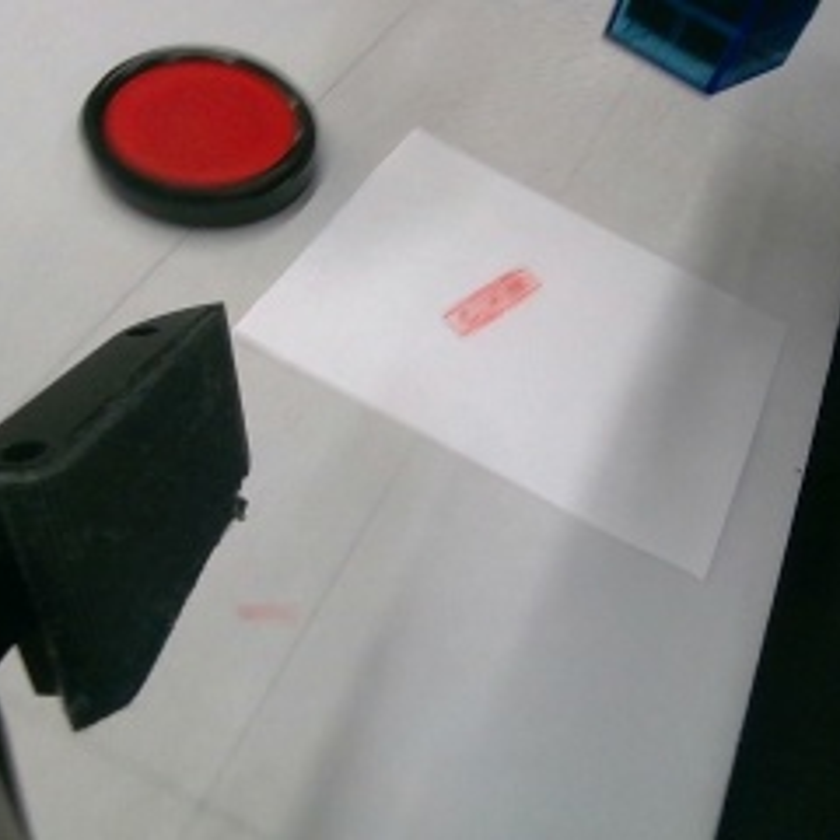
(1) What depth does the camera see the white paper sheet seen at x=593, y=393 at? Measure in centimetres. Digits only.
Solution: 23.2
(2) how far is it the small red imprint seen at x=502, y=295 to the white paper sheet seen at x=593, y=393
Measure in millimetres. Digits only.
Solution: 43
